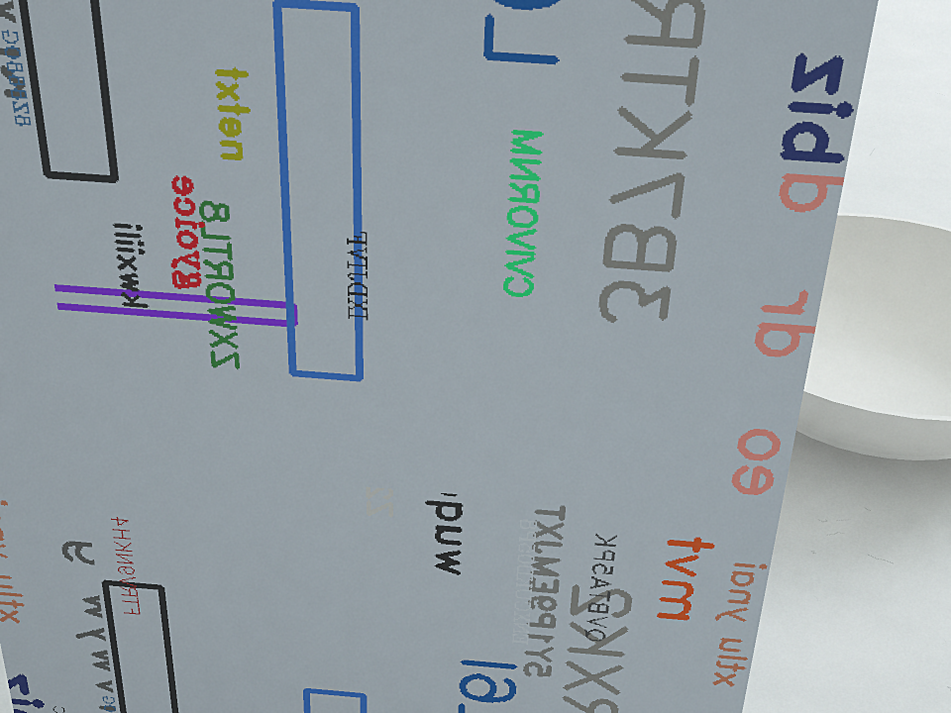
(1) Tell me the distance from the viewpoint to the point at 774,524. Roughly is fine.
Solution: About 12 inches.
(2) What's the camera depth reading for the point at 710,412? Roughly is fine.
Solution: About 12 inches.
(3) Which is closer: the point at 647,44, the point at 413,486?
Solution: The point at 647,44.
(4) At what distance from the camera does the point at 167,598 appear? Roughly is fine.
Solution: About 14 inches.
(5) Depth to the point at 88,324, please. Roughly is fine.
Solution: About 12 inches.
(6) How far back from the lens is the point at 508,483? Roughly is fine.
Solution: About 12 inches.
